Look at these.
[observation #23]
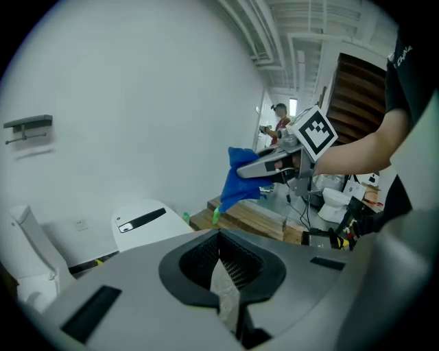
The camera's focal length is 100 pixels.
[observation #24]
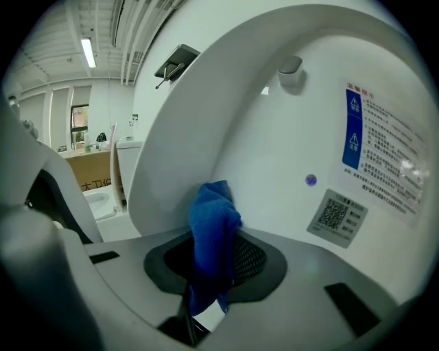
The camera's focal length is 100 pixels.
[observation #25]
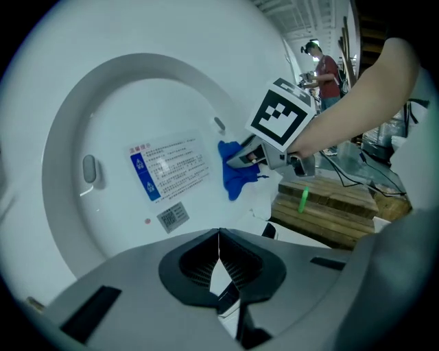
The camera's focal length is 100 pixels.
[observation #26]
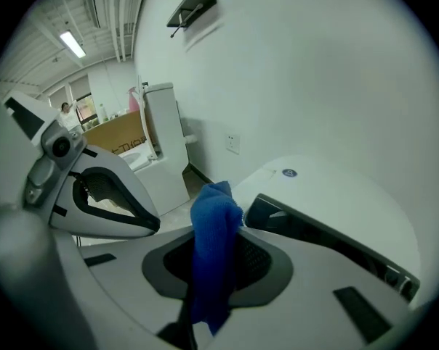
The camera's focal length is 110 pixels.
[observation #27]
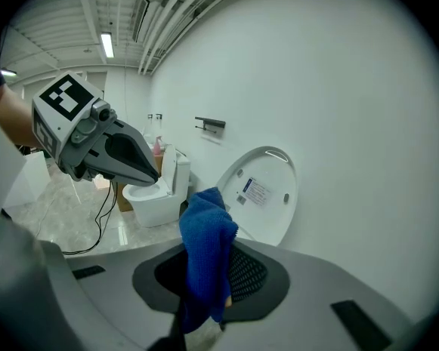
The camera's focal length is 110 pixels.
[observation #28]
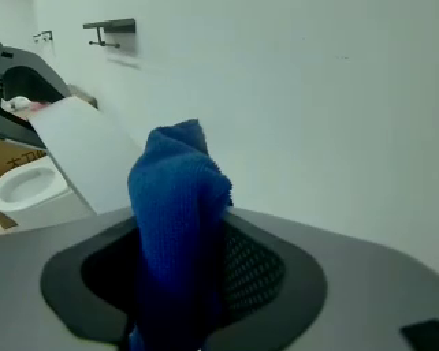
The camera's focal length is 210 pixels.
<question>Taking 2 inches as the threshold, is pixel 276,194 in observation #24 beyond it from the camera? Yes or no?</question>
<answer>Yes.</answer>
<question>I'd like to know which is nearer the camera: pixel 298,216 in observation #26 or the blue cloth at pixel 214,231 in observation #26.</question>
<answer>For pixel 298,216 in observation #26 versus the blue cloth at pixel 214,231 in observation #26, closer to the camera is the blue cloth at pixel 214,231 in observation #26.</answer>
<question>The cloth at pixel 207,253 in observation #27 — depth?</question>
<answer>Relative to the camera, the cloth at pixel 207,253 in observation #27 sits at a depth of 2.5 inches.</answer>
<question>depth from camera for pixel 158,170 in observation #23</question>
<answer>As far as I can tell, pixel 158,170 in observation #23 is 28.9 inches from the camera.</answer>
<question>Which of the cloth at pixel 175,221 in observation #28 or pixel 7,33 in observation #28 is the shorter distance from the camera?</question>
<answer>Between pixel 7,33 in observation #28 and the cloth at pixel 175,221 in observation #28, the nearer to the camera turns out to be the cloth at pixel 175,221 in observation #28.</answer>
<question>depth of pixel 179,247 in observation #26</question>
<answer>The depth at pixel 179,247 in observation #26 is 2.6 inches.</answer>
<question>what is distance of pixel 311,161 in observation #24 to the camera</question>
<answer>In camera coordinates, pixel 311,161 in observation #24 has a depth of 2.7 inches.</answer>
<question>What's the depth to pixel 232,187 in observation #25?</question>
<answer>Pixel 232,187 in observation #25 lies at roughly 10.3 inches from the camera.</answer>
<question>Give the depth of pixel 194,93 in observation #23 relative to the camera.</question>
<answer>The depth at pixel 194,93 in observation #23 is 29.4 inches.</answer>
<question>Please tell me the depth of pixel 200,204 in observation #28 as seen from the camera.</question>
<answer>Seen from the camera, pixel 200,204 in observation #28 lies at a depth of 3.3 inches.</answer>
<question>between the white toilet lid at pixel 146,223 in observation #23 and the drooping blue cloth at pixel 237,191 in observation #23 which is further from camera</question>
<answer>Between the white toilet lid at pixel 146,223 in observation #23 and the drooping blue cloth at pixel 237,191 in observation #23, the greater distance from the camera belongs to the white toilet lid.</answer>
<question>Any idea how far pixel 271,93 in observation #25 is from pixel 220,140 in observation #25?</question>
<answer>A string stretched from pixel 271,93 in observation #25 to pixel 220,140 in observation #25 would measure 6.8 inches.</answer>
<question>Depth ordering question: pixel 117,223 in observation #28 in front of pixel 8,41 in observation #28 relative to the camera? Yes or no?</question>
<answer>Yes.</answer>
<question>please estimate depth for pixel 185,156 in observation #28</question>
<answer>From where the picture was taken, pixel 185,156 in observation #28 is about 3.6 inches away.</answer>
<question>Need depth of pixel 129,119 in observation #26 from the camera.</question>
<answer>Pixel 129,119 in observation #26 sits 23.1 inches from the camera.</answer>
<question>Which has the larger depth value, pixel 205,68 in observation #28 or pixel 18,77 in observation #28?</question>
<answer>Given pixel 205,68 in observation #28 and pixel 18,77 in observation #28, the farther one from the lens is pixel 205,68 in observation #28.</answer>
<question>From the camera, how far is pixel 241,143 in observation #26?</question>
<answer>As far as I can tell, pixel 241,143 in observation #26 is 16.7 inches from the camera.</answer>
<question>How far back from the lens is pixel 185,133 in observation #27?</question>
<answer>Pixel 185,133 in observation #27 is at a depth of 51.5 inches.</answer>
